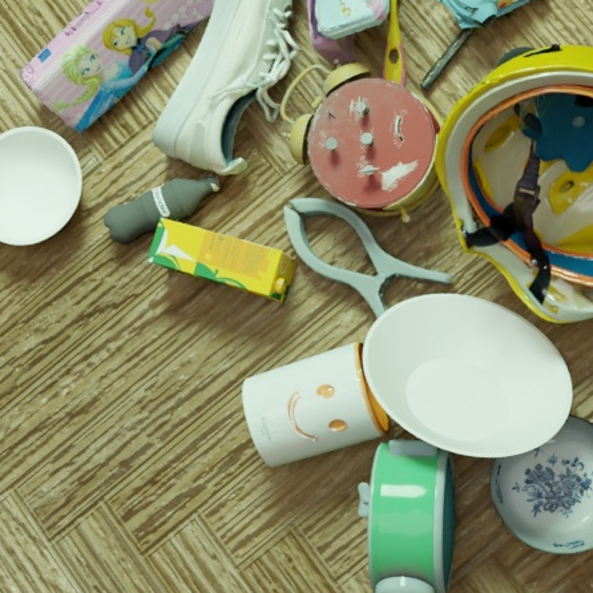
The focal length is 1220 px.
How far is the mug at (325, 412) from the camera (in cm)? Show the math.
Opposite edges: (248, 429), (369, 389)
True span: about 10.8 cm
Apparent span = sqrt((369 - 248)^2 + (429 - 389)^2) = 127 px
Depth = focal length * true span / apparent span = 1220 * 10.8 / 127 = 103.7 cm
